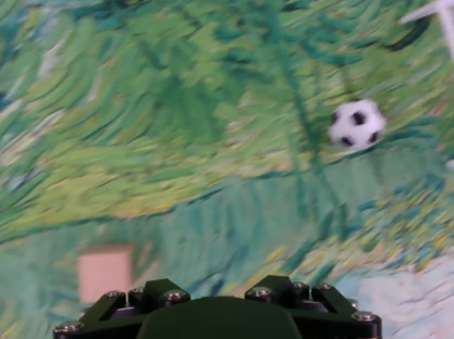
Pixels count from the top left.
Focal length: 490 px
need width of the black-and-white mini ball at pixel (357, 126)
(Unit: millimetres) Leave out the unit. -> 37
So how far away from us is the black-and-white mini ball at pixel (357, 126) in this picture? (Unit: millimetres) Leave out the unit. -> 326
